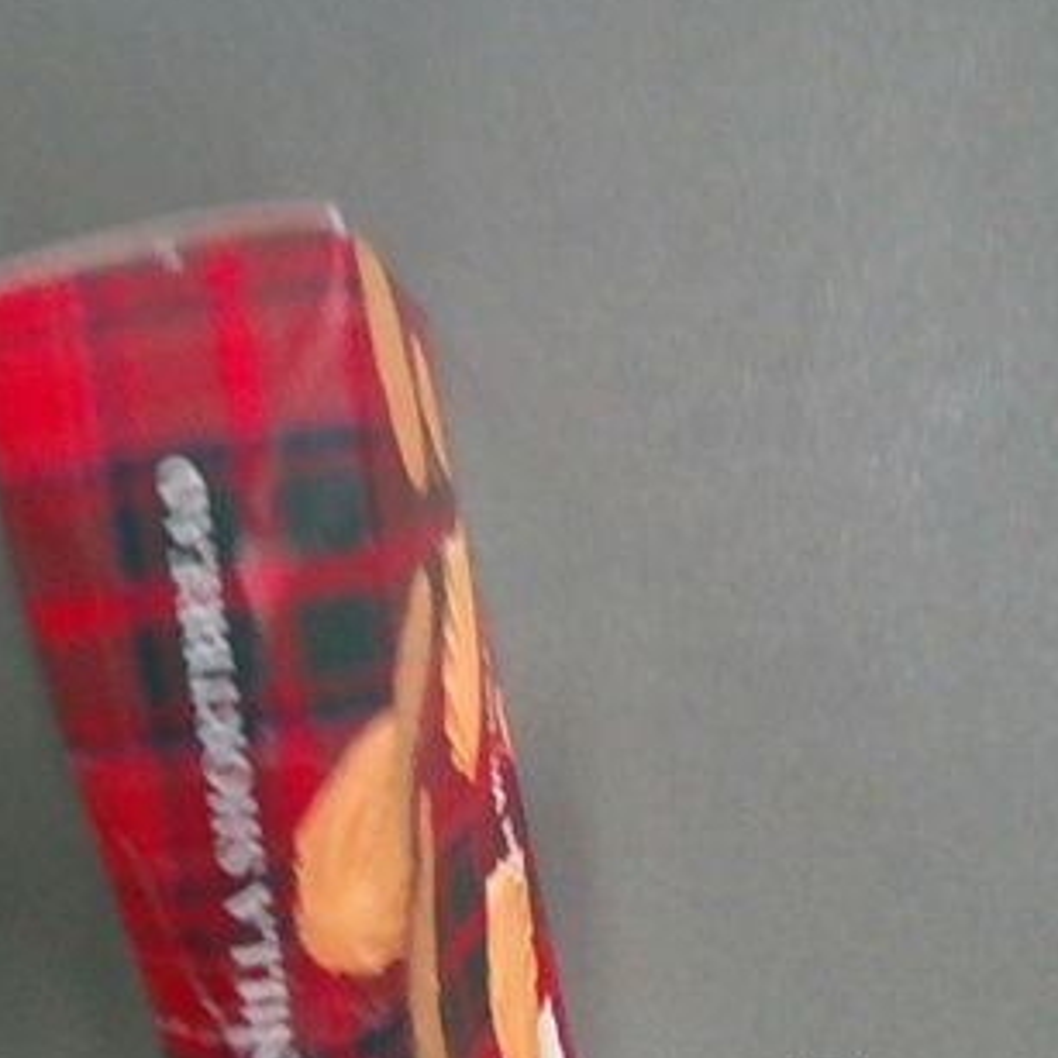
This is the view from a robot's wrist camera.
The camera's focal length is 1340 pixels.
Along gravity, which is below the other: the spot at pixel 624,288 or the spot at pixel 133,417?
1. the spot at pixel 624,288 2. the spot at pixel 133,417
1

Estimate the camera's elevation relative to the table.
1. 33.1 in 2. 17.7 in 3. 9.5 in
3

